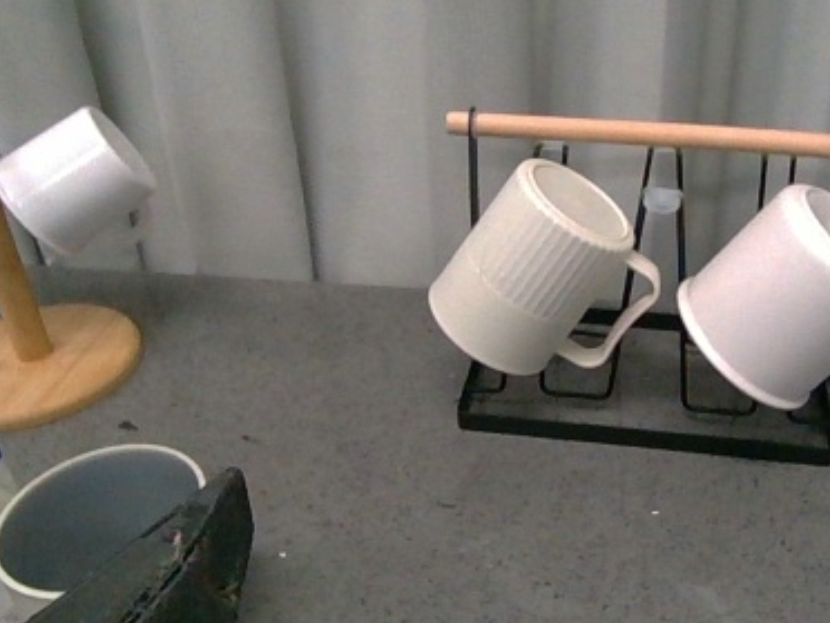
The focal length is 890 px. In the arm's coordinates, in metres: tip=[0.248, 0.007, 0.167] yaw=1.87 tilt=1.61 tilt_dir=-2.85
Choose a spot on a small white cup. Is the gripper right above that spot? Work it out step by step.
Small white cup: at (552, 242)
Where the gripper would land: below the picture
Gap right in the picture ≈ 0.002 m
Gap up in the picture ≈ 0.336 m
Picture right, in the arm's axes = (cos(yaw), sin(yaw)) = (cos(1.87), sin(1.87)) = (-0.295, 0.956)
Picture up, in the arm's axes = (-sin(yaw), cos(yaw)) = (-0.956, -0.295)
Move = gap right · picture right + gap up · picture up = 0.002 · (-0.295, 0.956) + 0.336 · (-0.956, -0.295) = (-0.322, -0.097) m
Goal = tip + move = (0.248, 0.007) + (-0.322, -0.097) = (-0.074, -0.090) m
Length of the move = √((-0.322)² + (-0.097)²) = 0.336 m
Lined up (within 0.02 m)? 0.336 ≥ 0.02, so no
